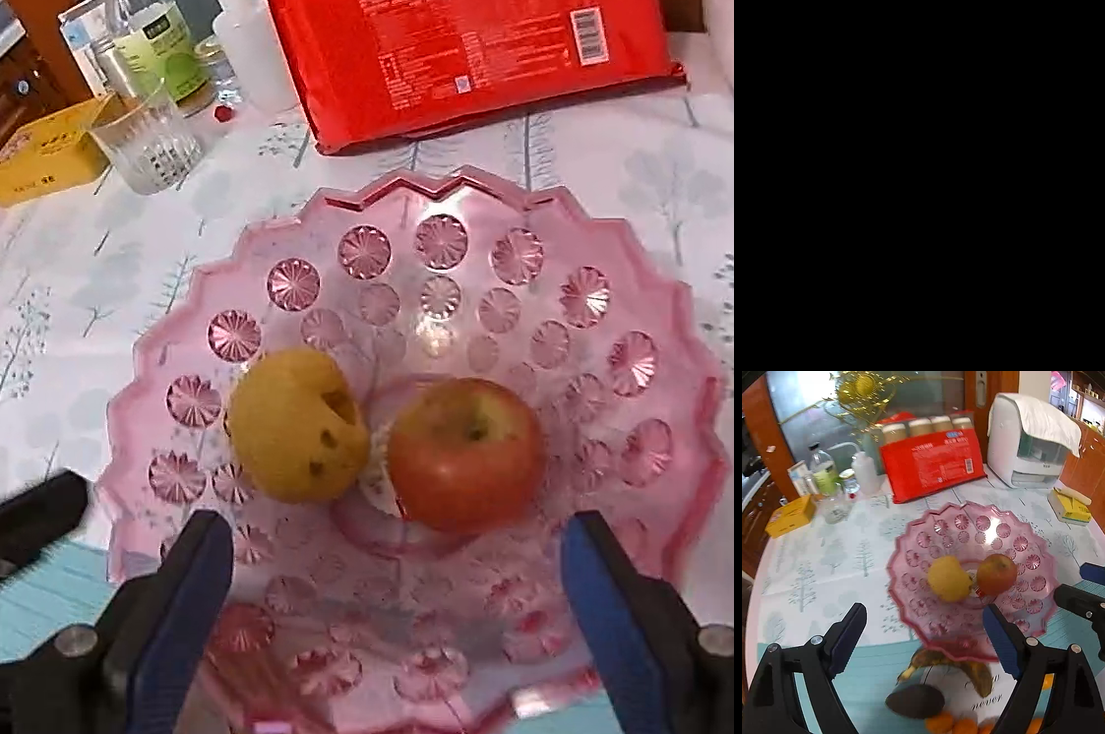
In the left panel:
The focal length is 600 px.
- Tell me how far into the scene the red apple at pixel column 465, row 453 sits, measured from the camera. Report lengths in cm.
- 23.8 centimetres
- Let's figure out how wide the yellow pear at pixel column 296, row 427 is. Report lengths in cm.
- 6.0 centimetres
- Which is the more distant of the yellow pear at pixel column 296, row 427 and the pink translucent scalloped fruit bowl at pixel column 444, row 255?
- the pink translucent scalloped fruit bowl
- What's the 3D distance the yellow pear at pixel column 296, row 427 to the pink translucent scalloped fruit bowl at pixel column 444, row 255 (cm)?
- 12.7 centimetres
